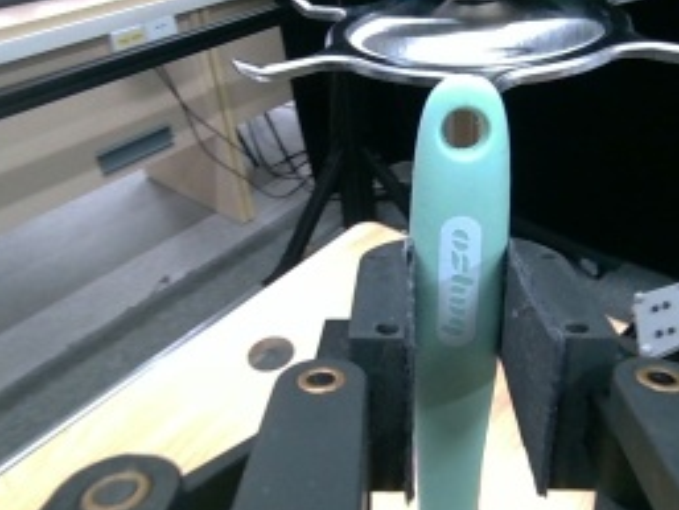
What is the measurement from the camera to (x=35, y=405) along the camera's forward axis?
137.7cm

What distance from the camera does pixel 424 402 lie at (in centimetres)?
12.3

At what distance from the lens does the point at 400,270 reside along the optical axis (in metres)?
0.10

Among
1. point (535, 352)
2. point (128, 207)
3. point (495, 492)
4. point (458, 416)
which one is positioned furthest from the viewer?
point (128, 207)

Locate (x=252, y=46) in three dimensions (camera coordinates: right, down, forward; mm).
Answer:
(-250, -612, 1715)

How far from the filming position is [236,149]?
5.886 feet

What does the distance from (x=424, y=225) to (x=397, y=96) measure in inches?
67.05

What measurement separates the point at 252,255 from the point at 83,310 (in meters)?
0.48

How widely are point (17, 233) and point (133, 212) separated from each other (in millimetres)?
360

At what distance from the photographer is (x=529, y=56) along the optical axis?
4.93 inches

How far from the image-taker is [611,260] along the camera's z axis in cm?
150.9

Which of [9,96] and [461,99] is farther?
[9,96]

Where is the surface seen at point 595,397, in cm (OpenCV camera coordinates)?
(3.4, 1.9, 7.3)

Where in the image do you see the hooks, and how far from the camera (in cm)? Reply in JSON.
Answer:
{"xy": [487, 46], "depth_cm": 12.9}

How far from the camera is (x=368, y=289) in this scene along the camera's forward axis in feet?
0.29

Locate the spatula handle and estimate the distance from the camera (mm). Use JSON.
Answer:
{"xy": [455, 334], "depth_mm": 110}

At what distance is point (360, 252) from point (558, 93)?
2.991 ft

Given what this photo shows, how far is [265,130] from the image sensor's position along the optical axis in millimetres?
2161
